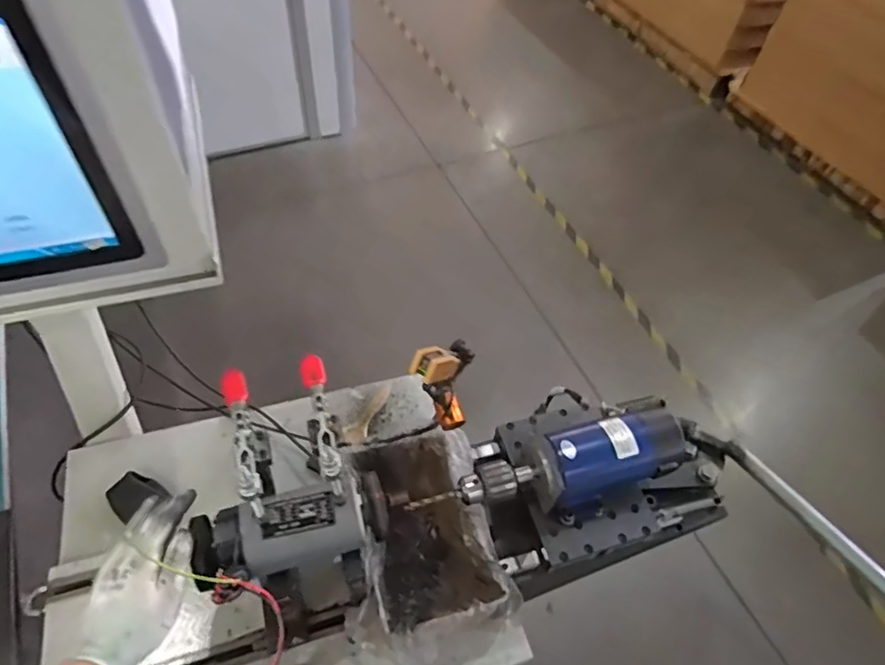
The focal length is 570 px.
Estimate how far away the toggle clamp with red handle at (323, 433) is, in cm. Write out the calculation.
Opposite edges: (309, 353), (337, 496)
Actual span ≈ 15.9 cm
Apparent span = √((337 − 309)² + (496 − 353)²) = 146 px
Depth = focal length × actual span / apparent span = 570 × 15.9 / 146 = 62.1 cm
